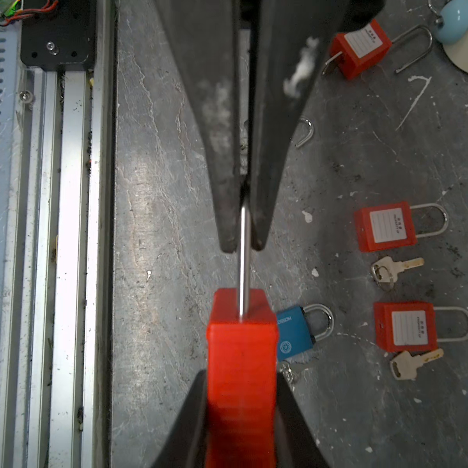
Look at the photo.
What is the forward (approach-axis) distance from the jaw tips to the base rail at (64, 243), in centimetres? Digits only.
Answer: 16.6
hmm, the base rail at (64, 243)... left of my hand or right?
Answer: left
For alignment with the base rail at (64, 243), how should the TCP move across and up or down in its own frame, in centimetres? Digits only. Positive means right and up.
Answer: (-16.7, -3.7)
